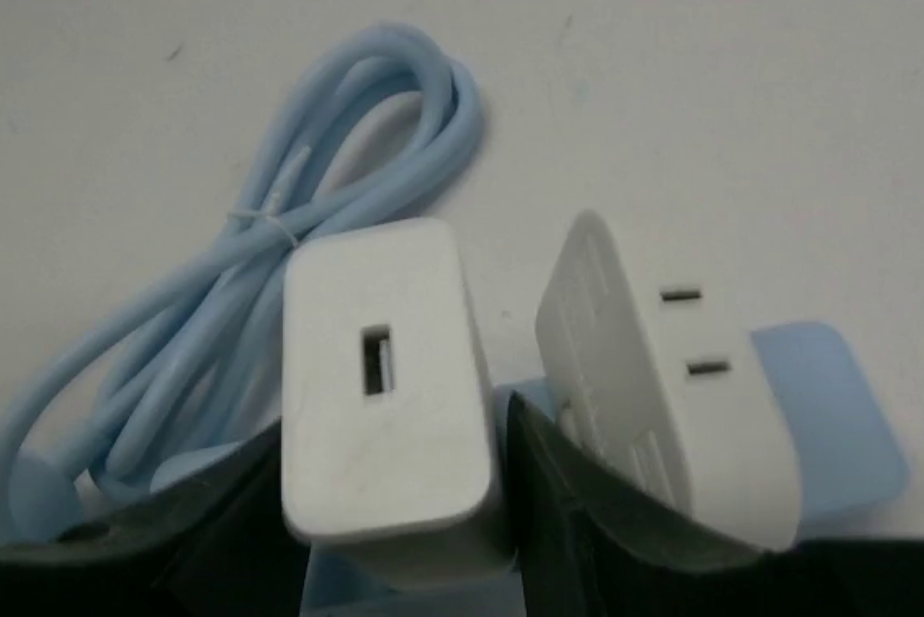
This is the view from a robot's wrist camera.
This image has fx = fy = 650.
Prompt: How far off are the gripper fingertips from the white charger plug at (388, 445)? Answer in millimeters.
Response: 61 millimeters.

